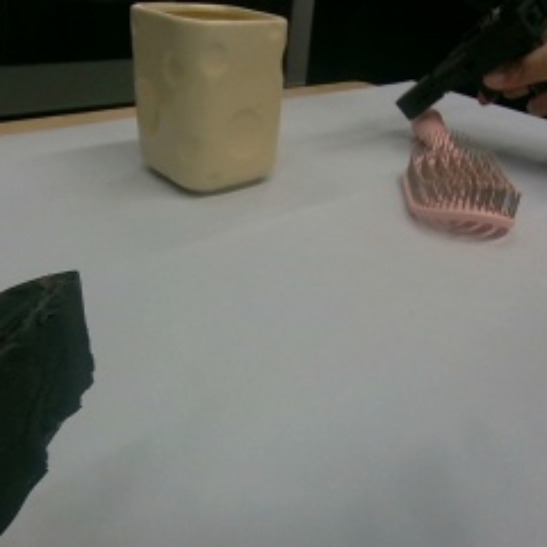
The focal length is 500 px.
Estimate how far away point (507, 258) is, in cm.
30.7
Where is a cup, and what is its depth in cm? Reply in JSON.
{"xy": [208, 46], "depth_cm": 28.6}
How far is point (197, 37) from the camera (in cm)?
28.2
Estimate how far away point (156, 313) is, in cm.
23.2
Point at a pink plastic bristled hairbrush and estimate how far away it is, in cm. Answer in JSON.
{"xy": [461, 194], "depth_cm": 33.4}
